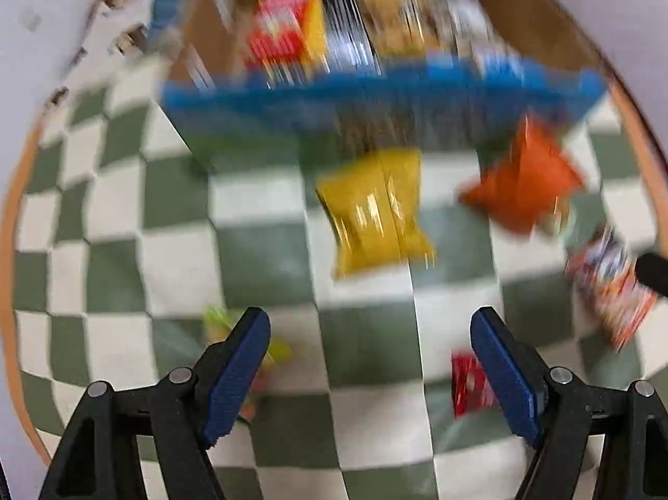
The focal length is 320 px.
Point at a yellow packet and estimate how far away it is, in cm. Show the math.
Position in the image: (370, 201)
Endpoints: (365, 157), (384, 265)
Size in the image = √((384 − 365)² + (265 − 157)²) = 110 px
Actual size ≈ 8.2 cm
Depth = focal length × actual size ÷ size in the image = 320 × 8.2 ÷ 110 = 23.9 cm
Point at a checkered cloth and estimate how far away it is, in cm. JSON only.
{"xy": [356, 449], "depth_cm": 21.2}
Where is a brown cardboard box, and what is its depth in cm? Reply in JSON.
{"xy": [526, 16], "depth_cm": 26.7}
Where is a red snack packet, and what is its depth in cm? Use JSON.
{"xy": [471, 388], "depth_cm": 22.2}
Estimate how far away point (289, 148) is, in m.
0.209
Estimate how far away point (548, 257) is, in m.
0.261
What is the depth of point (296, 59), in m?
0.247
